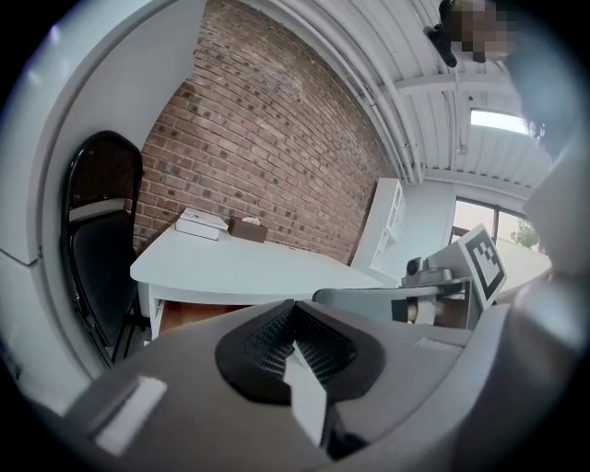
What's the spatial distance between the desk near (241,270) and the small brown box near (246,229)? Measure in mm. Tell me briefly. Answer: I get 413 mm.
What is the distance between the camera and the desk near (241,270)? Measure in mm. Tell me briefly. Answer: Depth: 375 mm.
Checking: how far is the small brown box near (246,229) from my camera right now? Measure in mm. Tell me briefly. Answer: About 748 mm from the camera.
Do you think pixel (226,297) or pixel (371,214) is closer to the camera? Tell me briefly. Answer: That would be pixel (226,297).
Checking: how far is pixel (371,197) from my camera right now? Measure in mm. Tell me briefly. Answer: Looks like 1844 mm.
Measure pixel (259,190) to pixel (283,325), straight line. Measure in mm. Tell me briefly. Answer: Somewhere around 889 mm.
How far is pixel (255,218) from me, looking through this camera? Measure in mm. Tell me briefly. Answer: Roughly 821 mm.
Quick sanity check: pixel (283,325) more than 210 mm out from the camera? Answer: Nope
